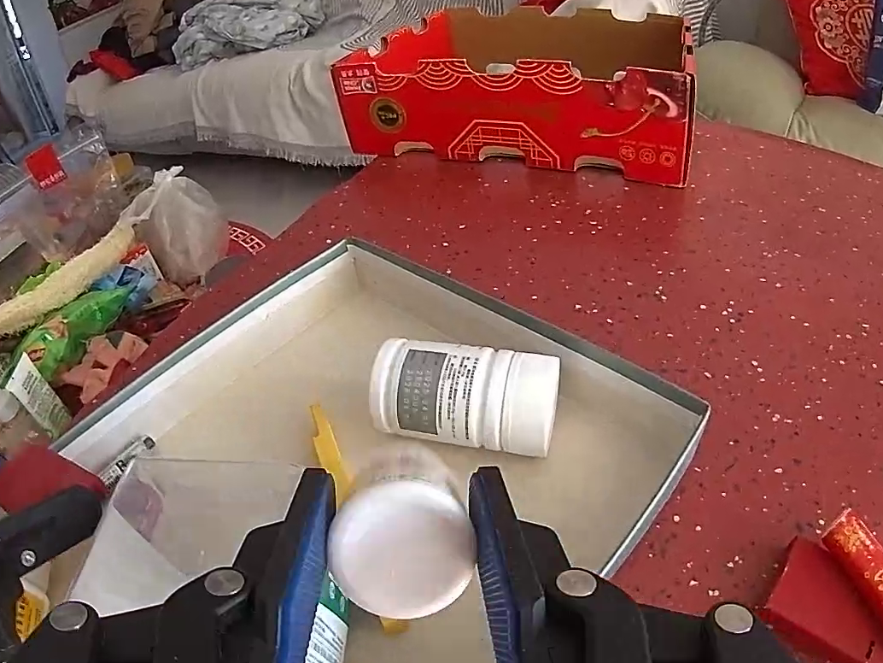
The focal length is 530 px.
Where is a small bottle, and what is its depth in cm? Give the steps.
Position in the image: (484, 397)
Edge pixels: (370, 382), (555, 408)
Size in pixels = sqrt((555 - 370)^2 + (408 - 382)^2) = 187 px
True size ≈ 7.0 cm
Depth = focal length * true size / size in pixels = 530 * 7.0 / 187 = 19.8 cm
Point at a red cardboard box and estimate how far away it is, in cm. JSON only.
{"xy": [584, 89], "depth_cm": 32.0}
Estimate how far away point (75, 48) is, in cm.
324.3
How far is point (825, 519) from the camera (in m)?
0.15
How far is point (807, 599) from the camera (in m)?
0.13
